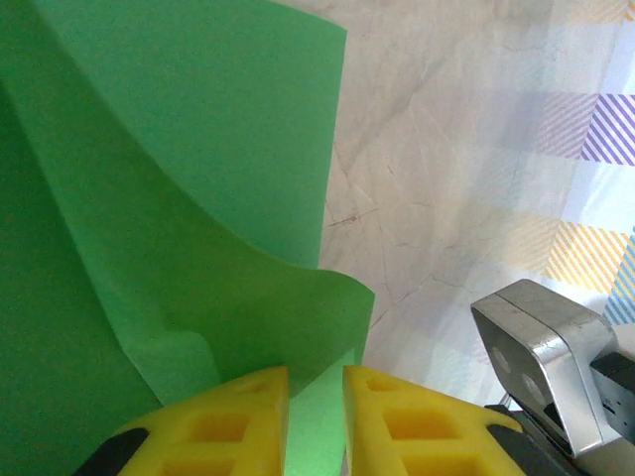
### Estimate how far from the lens the spot at pixel (47, 349) is.
Around 6.1 cm

### Can you see whether the spot at pixel (515, 309) or the spot at pixel (585, 290) is farther from the camera?
The spot at pixel (585, 290)

### Please give distance of the spot at pixel (585, 290) from the spot at pixel (500, 83).
Around 46.6 cm

### Guess how far the spot at pixel (115, 382) is from the lens.
Around 7.2 cm

### Looking at this photo, what's the depth of the spot at pixel (137, 110)?
Around 6.3 cm

### What's the z-distance of the spot at pixel (500, 83) from the camera?
Around 19.2 cm

### Say how far the spot at pixel (207, 333) is from the spot at pixel (47, 349).
Around 3.0 cm

### depth from camera for the spot at pixel (207, 333)
Around 8.4 cm

